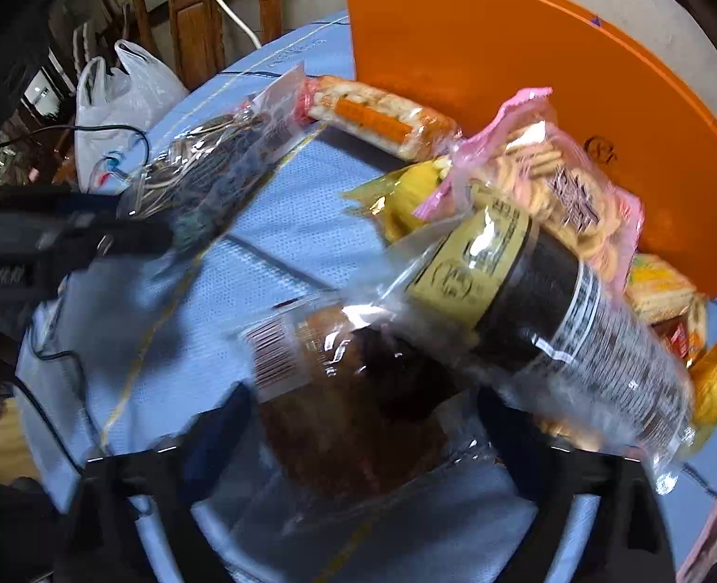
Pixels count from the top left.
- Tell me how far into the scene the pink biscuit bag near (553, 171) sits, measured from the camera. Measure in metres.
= 0.083
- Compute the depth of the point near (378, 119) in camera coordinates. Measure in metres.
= 0.137
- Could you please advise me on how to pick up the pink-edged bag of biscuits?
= Grip it gently by the gathered top of the bag so the biscuits inside aren't crushed.
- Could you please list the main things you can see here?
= Packaged goods, cloth, orange panel, plastic bag, cables, gripper.
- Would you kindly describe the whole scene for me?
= Several packaged items are gathered on a blue cloth-covered surface beside a large orange panel. Dark gripper fingers reach in from the bottom edge, and another dark device is at the left. A white plastic bag and some cables can be seen in the background.
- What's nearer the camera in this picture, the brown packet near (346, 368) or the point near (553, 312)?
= point near (553, 312)
